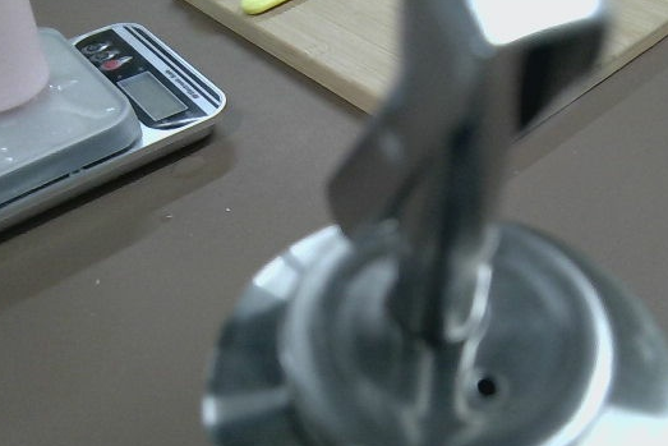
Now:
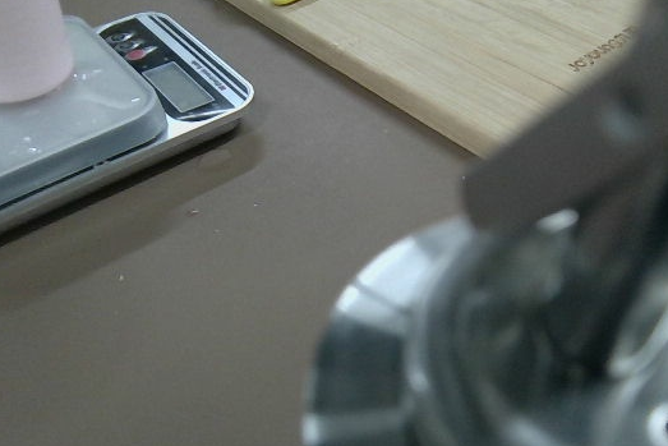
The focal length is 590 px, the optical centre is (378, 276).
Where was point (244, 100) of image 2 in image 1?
[216, 108]
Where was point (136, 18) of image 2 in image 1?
[111, 29]
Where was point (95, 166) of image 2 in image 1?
[70, 174]
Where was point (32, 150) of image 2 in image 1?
[9, 159]
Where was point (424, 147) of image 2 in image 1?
hidden
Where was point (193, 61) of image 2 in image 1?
[167, 71]
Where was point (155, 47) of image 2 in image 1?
[130, 58]
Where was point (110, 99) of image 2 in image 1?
[85, 109]
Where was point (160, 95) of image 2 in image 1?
[134, 104]
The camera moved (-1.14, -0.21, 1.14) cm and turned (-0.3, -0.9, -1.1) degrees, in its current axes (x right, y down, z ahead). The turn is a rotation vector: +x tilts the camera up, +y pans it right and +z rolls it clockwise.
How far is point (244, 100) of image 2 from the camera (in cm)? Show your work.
Match in image 1: (216, 108)
Lens distortion: small
Without the rotation = (216, 108) rotated by (0.3, 0.9, 1.1) degrees = (229, 102)
Shift in x = 229 - 244 = -15 px
Pixels from centre = 229 - 378 = -149 px
Depth = (focal length × move right - pixels from centre × move ahead) / shift = (590 × (-1.14) - (-149) × 1.14) / (-15) = (-672.6 - (-169.86)) / (-15) = -502.74 / (-15) = 33.5 cm
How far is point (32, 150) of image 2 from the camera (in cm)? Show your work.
Match in image 1: (9, 159)
Lens distortion: small
Without the rotation = (9, 159) rotated by (0.3, 0.9, 1.1) degrees = (24, 150)
Shift in x = 24 - 32 = -8 px, too small to triangulate
Depth by eye ≈ 28.5 cm
